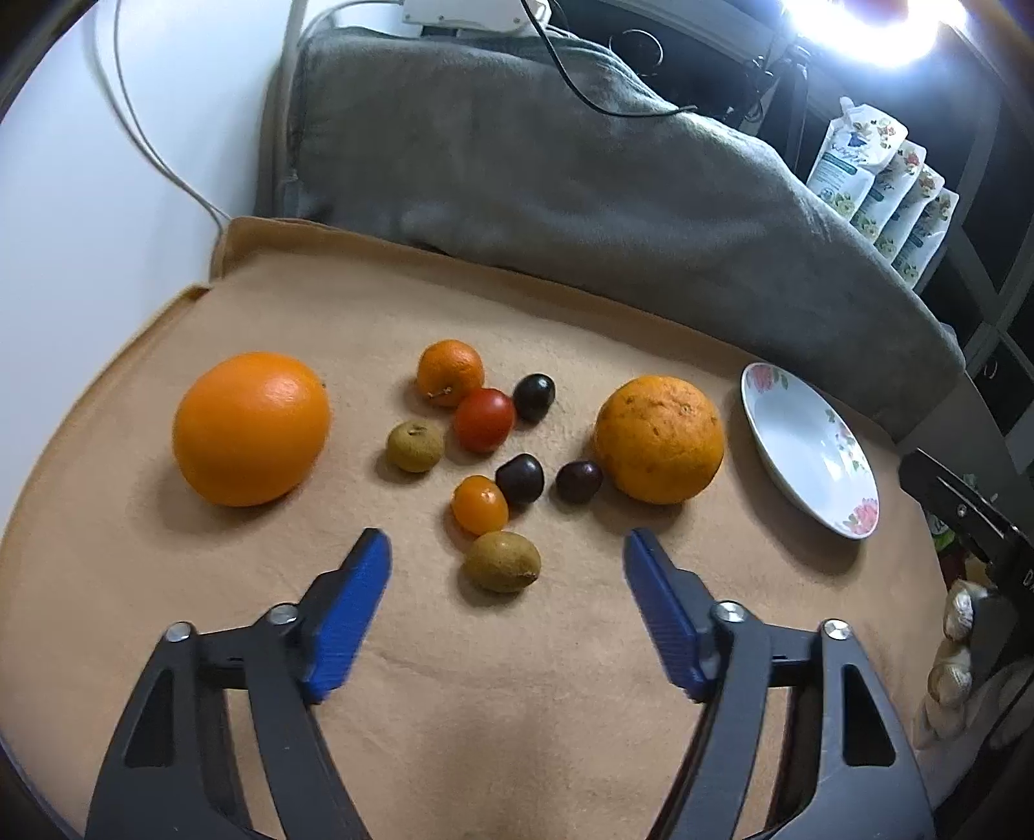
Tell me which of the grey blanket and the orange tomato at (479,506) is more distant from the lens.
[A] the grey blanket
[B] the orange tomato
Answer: A
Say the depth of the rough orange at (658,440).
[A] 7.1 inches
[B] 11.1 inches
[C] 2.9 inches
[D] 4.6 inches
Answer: A
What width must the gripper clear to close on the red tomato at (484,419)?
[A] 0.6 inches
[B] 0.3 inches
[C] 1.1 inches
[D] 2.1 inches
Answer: C
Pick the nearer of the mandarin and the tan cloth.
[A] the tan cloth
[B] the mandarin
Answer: A
